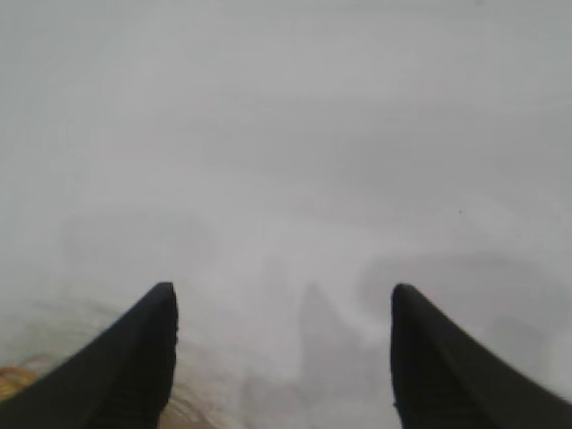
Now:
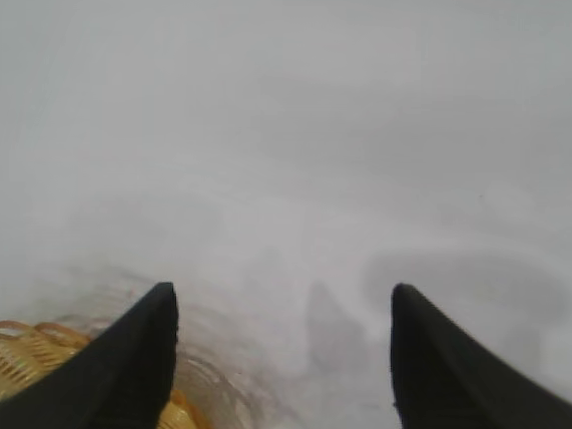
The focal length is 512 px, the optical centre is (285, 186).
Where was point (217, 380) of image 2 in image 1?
[196, 419]
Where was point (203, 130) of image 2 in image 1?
[173, 152]
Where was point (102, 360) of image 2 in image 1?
on the gripper
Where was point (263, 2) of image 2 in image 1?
[231, 17]
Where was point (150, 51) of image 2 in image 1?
[117, 73]
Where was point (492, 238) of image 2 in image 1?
[477, 250]
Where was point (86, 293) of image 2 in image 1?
[55, 331]
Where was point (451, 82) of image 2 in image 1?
[425, 90]
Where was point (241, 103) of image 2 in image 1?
[212, 122]
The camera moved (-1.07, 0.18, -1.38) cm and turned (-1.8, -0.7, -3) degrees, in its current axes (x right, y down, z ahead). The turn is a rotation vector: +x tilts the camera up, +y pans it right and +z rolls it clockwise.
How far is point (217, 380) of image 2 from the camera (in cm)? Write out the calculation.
Match in image 1: (196, 419)
Lens distortion: small
With the camera's turn undone = (196, 419) rotated by (1.8, 0.7, 3) degrees = (192, 395)
Shift in x = 192 − 217 = -25 px
Pixels from centre = 192 − 285 = -93 px
Depth = (focal length × move right − pixels from centre × move ahead) / shift = (512 × (-1.07) − (-93) × (-1.38)) / (-25) = (-547.84 − 128.34) / (-25) = -676.18 / (-25) = 27.0 cm
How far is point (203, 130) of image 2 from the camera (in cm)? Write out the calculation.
Match in image 1: (173, 152)
Lens distortion: small
With the camera's turn undone = (173, 152) rotated by (1.8, 0.7, 3) degrees = (182, 130)
Shift in x = 182 − 203 = -21 px
Pixels from centre = 182 − 285 = -103 px
Depth = (focal length × move right − pixels from centre × move ahead) / shift = (512 × (-1.07) − (-103) × (-1.38)) / (-21) = (-547.84 − 142.14) / (-21) = -689.98 / (-21) = 32.9 cm
